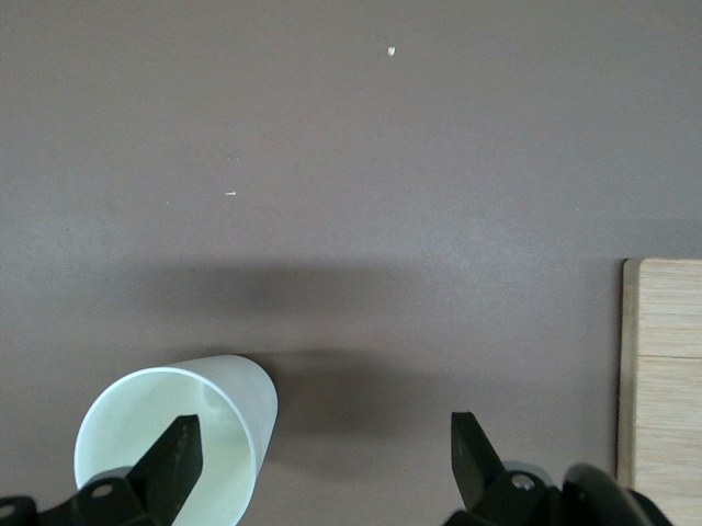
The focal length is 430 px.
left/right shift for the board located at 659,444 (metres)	right: 0.172
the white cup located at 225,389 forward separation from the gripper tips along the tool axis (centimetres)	1.0
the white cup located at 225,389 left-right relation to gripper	left
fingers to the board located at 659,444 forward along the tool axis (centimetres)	5.1
